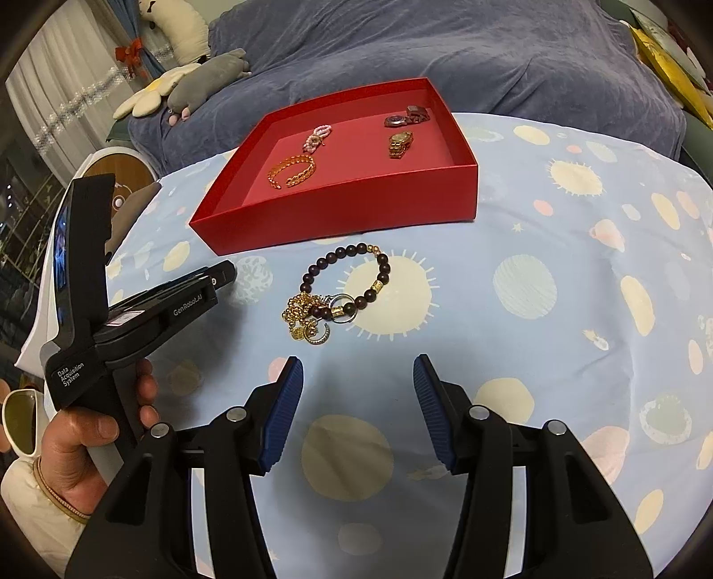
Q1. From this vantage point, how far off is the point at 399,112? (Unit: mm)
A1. ~319mm

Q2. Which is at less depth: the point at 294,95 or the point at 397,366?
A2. the point at 397,366

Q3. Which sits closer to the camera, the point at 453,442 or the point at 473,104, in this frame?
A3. the point at 453,442

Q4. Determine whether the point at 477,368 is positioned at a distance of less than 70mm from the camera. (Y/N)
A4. N

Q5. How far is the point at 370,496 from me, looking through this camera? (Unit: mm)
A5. ~116mm

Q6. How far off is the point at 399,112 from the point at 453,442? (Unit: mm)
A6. ~384mm

